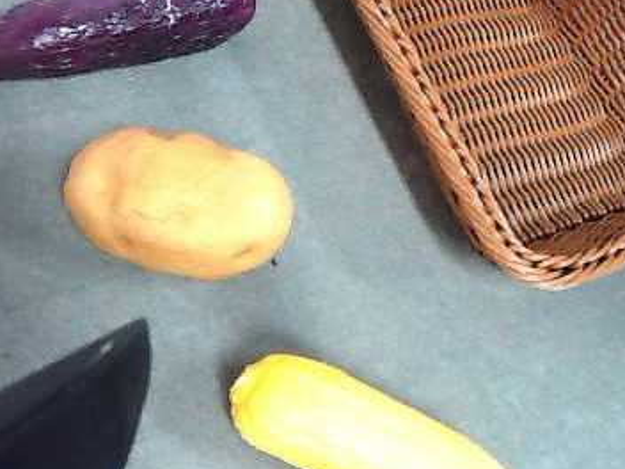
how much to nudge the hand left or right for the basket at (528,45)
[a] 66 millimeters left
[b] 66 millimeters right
[b]
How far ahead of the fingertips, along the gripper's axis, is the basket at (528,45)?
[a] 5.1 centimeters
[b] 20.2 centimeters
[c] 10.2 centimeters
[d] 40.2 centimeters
[d]
